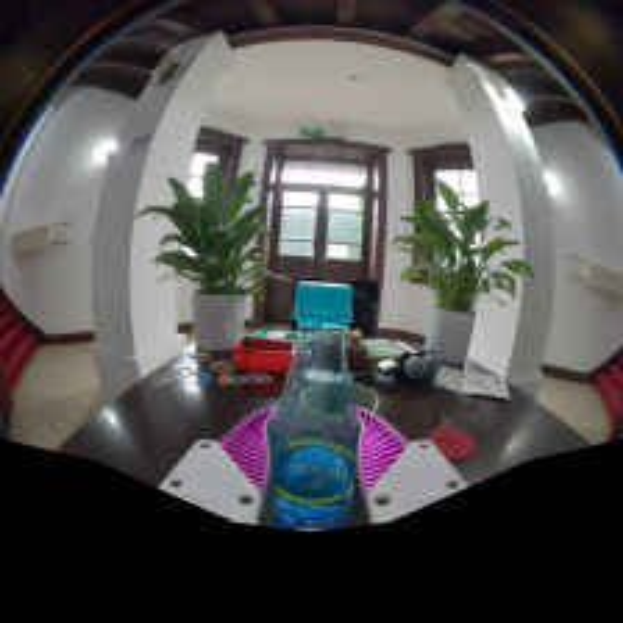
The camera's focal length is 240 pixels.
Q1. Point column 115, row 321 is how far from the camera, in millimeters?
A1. The depth is 1028 millimeters.

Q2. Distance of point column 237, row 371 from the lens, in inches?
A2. It's about 20.7 inches away.

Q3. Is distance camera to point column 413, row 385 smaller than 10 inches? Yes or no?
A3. no

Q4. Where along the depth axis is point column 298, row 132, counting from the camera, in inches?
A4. Roughly 116.1 inches.

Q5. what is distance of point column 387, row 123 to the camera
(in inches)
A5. It's 103.6 inches away.

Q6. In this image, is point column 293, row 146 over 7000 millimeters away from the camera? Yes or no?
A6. no

